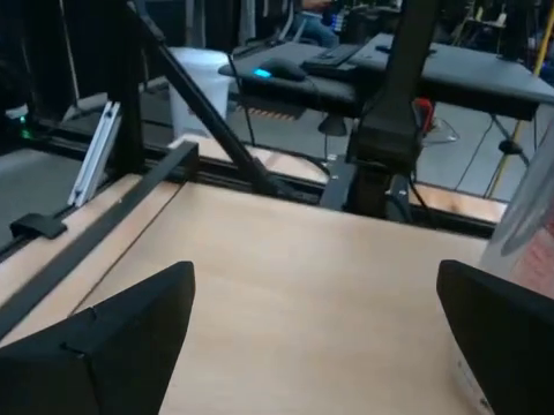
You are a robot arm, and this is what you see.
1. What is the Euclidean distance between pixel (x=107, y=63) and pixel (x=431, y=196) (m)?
Best guess: 0.514 meters.
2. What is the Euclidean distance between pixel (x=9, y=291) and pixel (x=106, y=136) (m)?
Best guess: 0.233 meters.
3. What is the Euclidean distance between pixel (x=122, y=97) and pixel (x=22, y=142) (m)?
Best guess: 0.232 meters.
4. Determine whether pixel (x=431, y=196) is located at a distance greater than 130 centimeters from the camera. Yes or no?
no
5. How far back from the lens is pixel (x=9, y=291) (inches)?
The camera is 14.3 inches from pixel (x=9, y=291).
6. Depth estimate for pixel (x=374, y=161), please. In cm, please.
Pixel (x=374, y=161) sits about 46.8 centimeters away.
